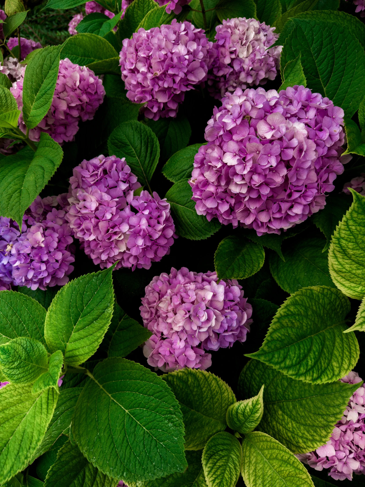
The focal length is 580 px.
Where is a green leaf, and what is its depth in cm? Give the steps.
Pixel: (126, 414)
Opposite edges: (96, 366), (161, 476)
Apparent size = sqrt((161 - 96)^2 + (476 - 366)^2) = 128 px
True size ≈ 14.2 cm
Distance from the camera = focal length * true size / apparent size = 580 * 14.2 / 128 = 64.3 cm
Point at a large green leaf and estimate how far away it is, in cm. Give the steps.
Pixel: (296, 406)
Opposite edges: (239, 380), (335, 424)
Apparent size = sqrt((335 - 239)^2 + (424 - 380)^2) = 106 px
True size ≈ 12.7 cm
Distance from the camera = focal length * true size / apparent size = 580 * 12.7 / 106 = 69.5 cm
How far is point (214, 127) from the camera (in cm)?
70.5
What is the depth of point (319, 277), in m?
0.74
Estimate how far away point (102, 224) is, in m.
0.75
